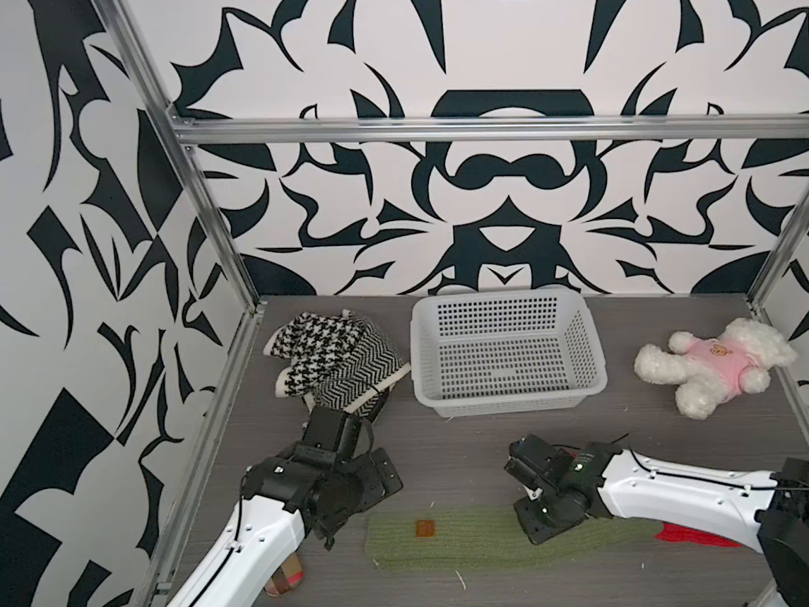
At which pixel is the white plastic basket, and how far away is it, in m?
(471, 357), 1.113 m
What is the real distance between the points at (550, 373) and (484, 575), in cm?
41.4
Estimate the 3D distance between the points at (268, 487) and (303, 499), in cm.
4.2
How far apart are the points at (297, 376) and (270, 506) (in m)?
0.452
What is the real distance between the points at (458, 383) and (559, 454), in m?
0.410
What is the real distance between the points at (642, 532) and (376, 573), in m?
0.432
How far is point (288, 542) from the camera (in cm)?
53.1
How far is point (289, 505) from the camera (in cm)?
53.5
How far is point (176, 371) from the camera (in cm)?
99.0
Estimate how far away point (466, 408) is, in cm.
96.7
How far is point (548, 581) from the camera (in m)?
0.843
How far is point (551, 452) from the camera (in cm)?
69.0
